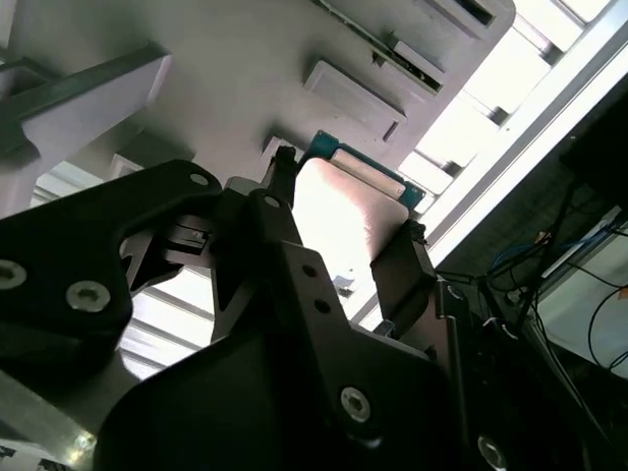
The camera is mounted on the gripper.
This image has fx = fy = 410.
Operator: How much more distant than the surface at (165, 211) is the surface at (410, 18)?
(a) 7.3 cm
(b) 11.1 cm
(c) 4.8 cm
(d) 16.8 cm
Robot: (b) 11.1 cm
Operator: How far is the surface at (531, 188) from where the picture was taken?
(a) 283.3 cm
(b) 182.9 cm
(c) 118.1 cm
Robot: (c) 118.1 cm
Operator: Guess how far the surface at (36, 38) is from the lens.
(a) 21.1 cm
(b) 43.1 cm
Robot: (a) 21.1 cm
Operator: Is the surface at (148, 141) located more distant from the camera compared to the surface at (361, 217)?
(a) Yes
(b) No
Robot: (a) Yes
